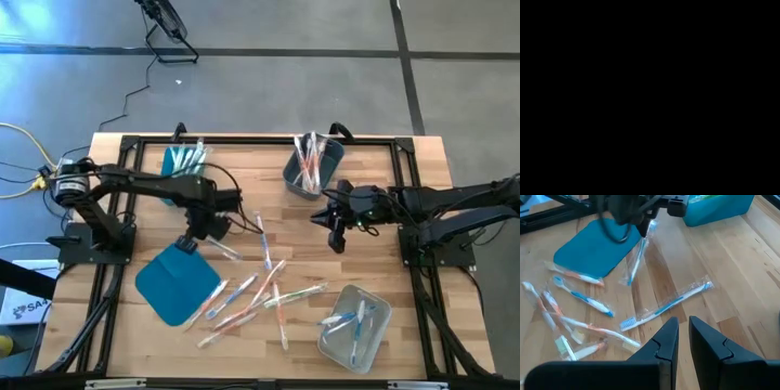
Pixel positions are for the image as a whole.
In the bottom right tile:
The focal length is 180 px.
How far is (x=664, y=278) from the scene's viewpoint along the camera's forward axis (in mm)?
368

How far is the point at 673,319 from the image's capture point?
0.097 metres

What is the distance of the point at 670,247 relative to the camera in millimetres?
415

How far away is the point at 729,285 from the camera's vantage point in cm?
32.3

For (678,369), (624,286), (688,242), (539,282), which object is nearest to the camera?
(678,369)

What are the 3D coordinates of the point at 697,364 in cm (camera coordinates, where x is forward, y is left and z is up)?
(8.3, -2.3, -3.5)

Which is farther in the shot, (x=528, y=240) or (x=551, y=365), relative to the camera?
(x=528, y=240)

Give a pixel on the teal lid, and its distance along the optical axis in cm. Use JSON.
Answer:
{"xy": [595, 246], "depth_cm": 47.5}

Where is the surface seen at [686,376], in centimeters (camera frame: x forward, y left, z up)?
(25.4, -5.5, -12.4)

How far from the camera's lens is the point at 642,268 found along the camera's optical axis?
397mm

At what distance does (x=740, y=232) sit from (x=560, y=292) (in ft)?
1.426

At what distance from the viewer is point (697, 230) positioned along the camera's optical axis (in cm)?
42.9

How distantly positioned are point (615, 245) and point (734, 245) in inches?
11.48

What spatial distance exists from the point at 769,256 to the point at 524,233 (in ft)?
2.269

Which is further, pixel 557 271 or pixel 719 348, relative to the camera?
pixel 557 271

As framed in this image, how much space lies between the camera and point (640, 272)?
1.284 ft

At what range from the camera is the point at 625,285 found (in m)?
0.380

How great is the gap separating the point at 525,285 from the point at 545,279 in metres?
0.039
